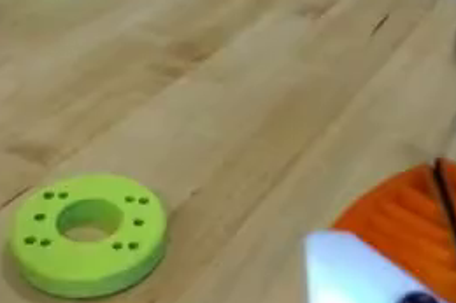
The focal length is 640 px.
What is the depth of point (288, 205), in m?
0.425
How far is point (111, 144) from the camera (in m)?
0.463
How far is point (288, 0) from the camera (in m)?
0.685
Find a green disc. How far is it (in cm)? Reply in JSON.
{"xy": [74, 267], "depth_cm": 34.5}
